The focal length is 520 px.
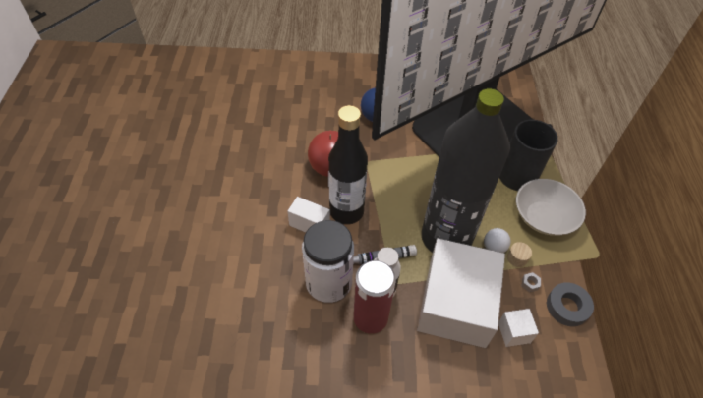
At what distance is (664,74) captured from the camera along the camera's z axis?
3.877 ft

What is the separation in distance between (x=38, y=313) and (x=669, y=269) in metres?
1.213

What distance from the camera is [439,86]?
830mm

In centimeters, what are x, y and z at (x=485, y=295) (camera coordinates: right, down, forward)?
(19.1, 13.8, 73.7)

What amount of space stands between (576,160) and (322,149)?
1.243 metres

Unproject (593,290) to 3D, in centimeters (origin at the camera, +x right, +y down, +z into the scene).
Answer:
(69.3, 26.2, 147.2)

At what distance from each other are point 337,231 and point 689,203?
798 mm

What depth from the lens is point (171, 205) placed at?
0.904m

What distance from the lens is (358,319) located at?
0.749m

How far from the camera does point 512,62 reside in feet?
3.001

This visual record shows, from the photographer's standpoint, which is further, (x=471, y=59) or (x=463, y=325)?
(x=471, y=59)

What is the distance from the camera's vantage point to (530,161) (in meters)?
0.875

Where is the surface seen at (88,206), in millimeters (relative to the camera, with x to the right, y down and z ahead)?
(-448, 14, 899)

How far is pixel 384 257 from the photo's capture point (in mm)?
735

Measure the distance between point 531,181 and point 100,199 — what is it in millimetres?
749

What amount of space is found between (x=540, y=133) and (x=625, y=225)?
22.81 inches

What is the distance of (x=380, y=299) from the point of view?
67.4 cm

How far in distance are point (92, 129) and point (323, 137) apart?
457 mm

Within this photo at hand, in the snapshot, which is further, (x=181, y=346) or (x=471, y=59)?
(x=471, y=59)

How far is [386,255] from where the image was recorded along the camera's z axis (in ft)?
2.421
